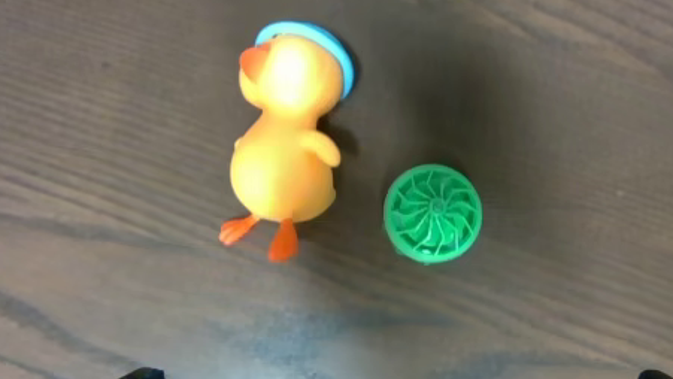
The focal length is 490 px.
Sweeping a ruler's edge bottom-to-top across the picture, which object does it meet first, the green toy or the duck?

The green toy

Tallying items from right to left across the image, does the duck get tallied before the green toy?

No

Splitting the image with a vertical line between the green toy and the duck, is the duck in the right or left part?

Left

